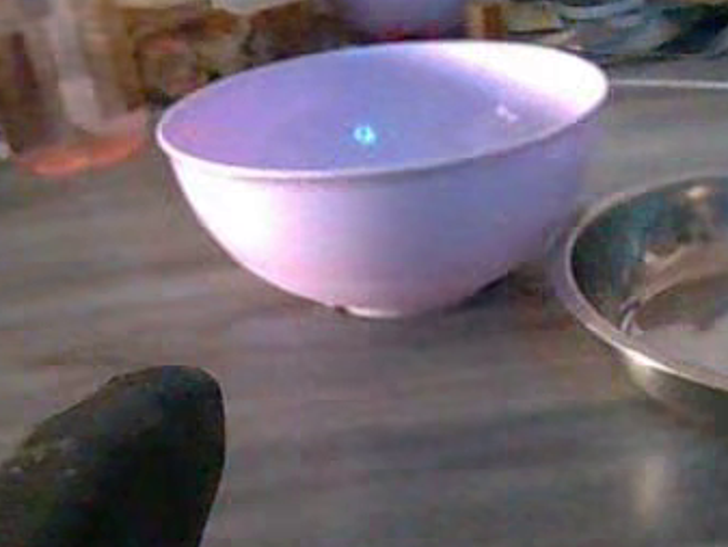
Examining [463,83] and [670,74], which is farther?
[670,74]

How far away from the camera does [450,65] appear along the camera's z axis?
34.6 centimetres

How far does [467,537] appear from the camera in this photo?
0.686ft

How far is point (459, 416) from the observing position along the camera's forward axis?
25.4 cm

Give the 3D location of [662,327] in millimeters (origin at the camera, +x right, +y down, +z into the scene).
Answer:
(93, 17, 266)

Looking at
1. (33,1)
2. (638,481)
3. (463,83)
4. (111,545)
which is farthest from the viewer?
(33,1)

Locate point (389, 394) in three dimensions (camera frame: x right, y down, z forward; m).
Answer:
(0.008, 0.037, 0.268)

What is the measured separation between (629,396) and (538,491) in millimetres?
49

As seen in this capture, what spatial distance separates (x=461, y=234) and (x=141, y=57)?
0.357 meters

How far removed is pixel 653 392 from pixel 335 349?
4.38 inches

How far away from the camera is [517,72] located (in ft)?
1.065

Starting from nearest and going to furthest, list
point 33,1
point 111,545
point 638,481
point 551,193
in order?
point 111,545, point 638,481, point 551,193, point 33,1

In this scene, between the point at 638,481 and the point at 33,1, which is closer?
the point at 638,481

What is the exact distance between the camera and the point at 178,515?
8.7cm

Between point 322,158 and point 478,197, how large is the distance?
0.368 ft

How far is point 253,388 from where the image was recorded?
280 millimetres

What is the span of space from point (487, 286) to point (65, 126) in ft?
0.952

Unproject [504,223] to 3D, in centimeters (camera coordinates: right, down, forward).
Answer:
(4.3, -1.5, 26.6)

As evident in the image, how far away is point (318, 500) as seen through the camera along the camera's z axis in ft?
0.746

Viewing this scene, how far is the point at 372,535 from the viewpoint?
0.213 m

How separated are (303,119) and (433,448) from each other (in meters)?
0.160

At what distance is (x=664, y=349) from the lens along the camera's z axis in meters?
0.258

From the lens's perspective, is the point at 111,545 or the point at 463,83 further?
the point at 463,83
